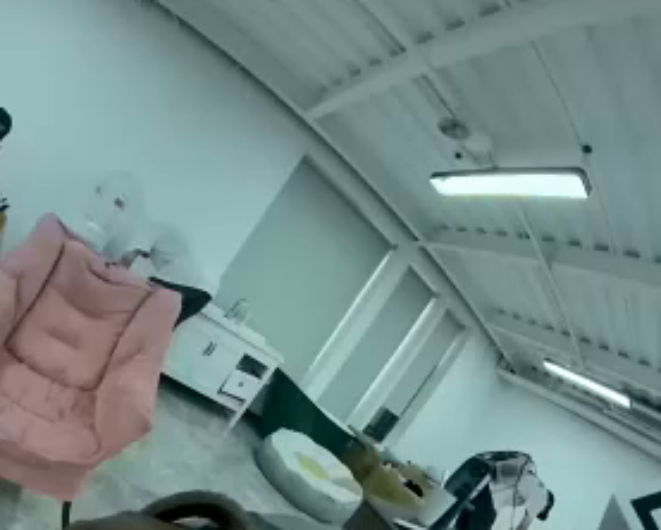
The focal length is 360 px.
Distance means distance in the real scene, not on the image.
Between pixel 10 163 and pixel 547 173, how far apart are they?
137.98 inches

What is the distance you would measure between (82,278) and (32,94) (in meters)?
2.142

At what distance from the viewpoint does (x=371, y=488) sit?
123.48 inches

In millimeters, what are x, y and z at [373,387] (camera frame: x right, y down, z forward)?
(562, 1461, 4288)

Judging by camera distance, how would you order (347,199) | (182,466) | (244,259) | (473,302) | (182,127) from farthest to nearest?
(473,302)
(347,199)
(244,259)
(182,127)
(182,466)

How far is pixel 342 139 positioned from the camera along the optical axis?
3396mm

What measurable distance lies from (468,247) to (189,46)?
305.2cm

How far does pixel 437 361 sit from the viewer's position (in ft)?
16.008

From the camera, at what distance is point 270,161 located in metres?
3.231

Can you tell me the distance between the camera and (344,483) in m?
2.543

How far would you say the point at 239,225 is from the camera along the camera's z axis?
10.212 ft

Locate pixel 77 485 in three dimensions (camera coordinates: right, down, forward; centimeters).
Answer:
(-65.9, 58.2, 68.3)

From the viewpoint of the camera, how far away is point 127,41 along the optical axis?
246.4 cm

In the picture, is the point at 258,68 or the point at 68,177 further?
the point at 258,68

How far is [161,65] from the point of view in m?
2.630

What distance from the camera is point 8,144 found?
1998 millimetres

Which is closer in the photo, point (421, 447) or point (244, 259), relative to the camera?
point (244, 259)

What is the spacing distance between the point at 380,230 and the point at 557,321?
2227 mm

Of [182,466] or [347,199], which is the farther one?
[347,199]

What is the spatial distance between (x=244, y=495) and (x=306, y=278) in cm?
218.4

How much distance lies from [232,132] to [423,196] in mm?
1915

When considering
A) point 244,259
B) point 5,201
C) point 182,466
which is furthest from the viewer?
point 244,259

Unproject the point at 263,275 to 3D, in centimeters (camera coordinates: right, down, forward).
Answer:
(-60.9, 9.0, 333.1)
